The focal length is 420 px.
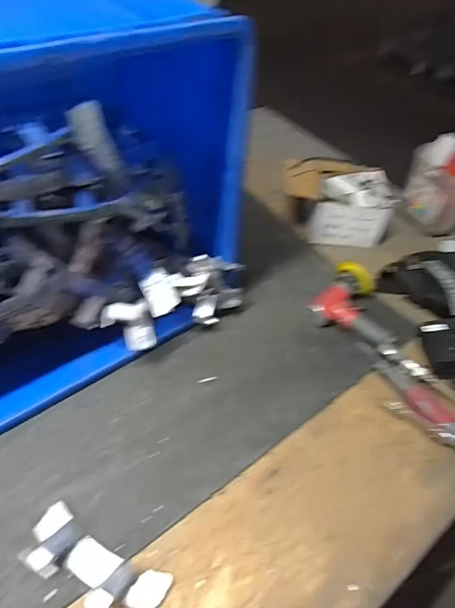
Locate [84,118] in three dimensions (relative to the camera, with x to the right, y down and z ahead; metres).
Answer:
(-0.164, -0.215, 0.498)

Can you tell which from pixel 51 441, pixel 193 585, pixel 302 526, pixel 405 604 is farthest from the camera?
pixel 405 604

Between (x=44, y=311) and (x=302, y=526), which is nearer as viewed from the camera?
(x=302, y=526)

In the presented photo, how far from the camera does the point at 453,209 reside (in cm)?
82.9

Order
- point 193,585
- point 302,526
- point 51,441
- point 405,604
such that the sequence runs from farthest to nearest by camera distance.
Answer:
point 405,604 → point 51,441 → point 302,526 → point 193,585

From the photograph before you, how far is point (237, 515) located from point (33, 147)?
1.567 feet

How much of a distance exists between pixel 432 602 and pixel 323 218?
1.055 metres

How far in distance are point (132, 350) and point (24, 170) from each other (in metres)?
0.252

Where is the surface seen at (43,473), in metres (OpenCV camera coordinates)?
(-0.214, 0.198, 0.504)

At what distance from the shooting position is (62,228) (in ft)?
1.859

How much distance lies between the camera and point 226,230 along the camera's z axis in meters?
0.580

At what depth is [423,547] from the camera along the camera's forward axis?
1.506ft

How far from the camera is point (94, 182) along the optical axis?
50.7 centimetres

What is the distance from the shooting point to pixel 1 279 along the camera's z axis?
1.660ft

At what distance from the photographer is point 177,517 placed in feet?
1.574

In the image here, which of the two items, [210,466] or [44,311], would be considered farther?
[44,311]

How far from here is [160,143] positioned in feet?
1.883

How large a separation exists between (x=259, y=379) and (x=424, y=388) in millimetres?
236

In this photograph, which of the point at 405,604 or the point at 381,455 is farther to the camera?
the point at 405,604

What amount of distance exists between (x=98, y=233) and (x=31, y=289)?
13.3cm

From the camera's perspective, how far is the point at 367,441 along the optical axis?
54.6cm

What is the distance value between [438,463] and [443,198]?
0.539 meters

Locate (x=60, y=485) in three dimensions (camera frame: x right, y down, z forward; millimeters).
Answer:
(-191, 209, 494)
